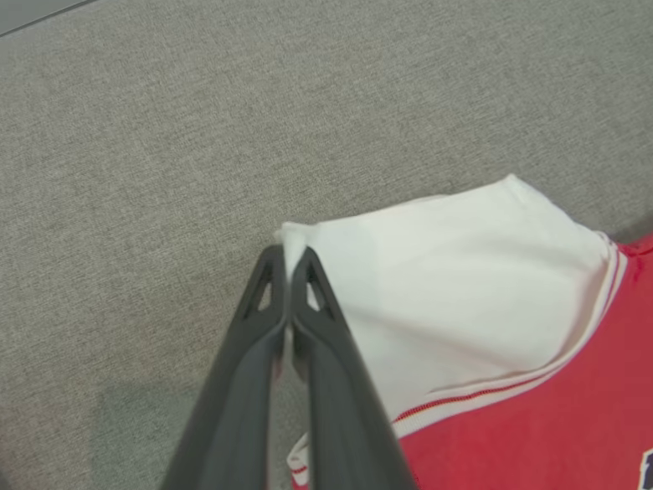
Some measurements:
[request] Give the depth of pixel <238, 92> relative to the camera. Answer in a sentence.
[reply] Pixel <238, 92> sits 7.8 inches from the camera.
[request] From the camera, how far is pixel <141, 185>? Answer in a sentence.
[reply] In camera coordinates, pixel <141, 185> has a depth of 7.1 inches.
[request] In this picture, how far from the camera is pixel <1, 398>? Answer in a sentence.
[reply] Relative to the camera, pixel <1, 398> sits at a depth of 6.1 inches.
[request] What's the depth of pixel <15, 373> in this frame? Answer in a sentence.
[reply] In this image, the depth of pixel <15, 373> is roughly 6.2 inches.
[request] Depth check: is pixel <284, 114> in front of pixel <97, 372> from the camera's point of view?
[reply] no
[request] Length of the straight line joining pixel <141, 185> and pixel <284, 114>? Answer in a sentence.
[reply] Measured point to point, pixel <141, 185> and pixel <284, 114> are 3.0 inches apart.
